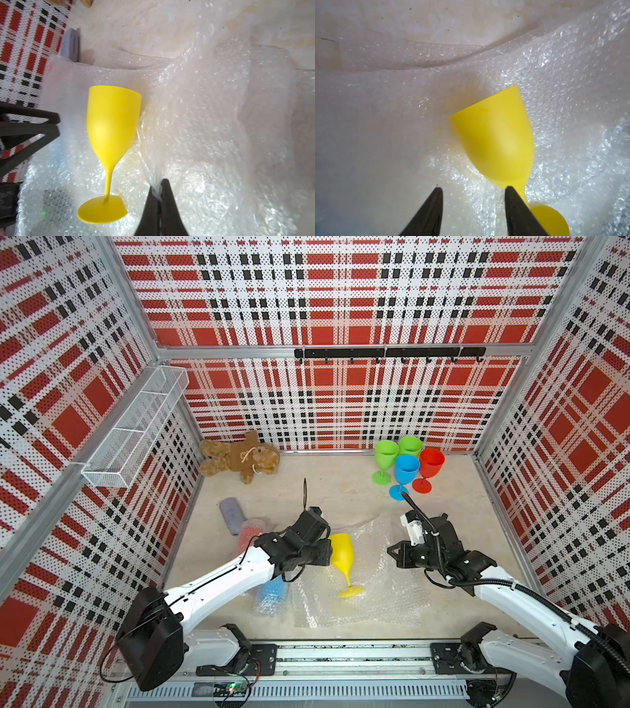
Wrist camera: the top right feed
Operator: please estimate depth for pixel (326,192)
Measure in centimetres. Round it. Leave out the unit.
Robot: 16
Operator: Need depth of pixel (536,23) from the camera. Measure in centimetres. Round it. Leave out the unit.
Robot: 26
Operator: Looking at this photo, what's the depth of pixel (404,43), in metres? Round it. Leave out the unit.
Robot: 0.20
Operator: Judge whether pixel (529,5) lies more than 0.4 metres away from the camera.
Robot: nope
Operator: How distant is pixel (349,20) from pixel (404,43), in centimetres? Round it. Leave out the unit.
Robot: 7
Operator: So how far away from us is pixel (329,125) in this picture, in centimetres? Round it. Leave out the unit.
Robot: 17
